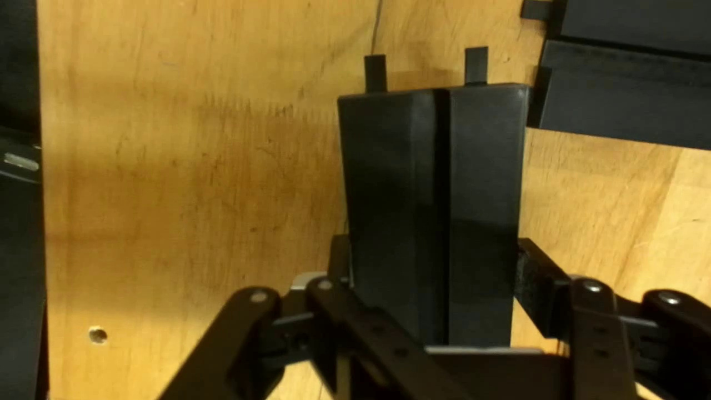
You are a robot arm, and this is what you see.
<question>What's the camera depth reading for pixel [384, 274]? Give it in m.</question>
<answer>0.163 meters</answer>
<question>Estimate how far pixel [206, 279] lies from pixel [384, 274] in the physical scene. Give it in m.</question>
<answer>0.097 meters</answer>
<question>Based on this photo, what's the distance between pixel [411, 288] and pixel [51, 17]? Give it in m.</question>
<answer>0.190 meters</answer>
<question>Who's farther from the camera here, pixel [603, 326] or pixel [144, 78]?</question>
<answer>pixel [144, 78]</answer>
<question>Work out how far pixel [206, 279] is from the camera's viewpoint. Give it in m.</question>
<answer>0.205 meters</answer>
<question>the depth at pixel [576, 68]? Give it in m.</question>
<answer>0.175 meters</answer>
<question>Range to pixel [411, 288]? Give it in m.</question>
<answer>0.164 meters</answer>
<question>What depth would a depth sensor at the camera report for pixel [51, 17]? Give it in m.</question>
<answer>0.173 meters</answer>
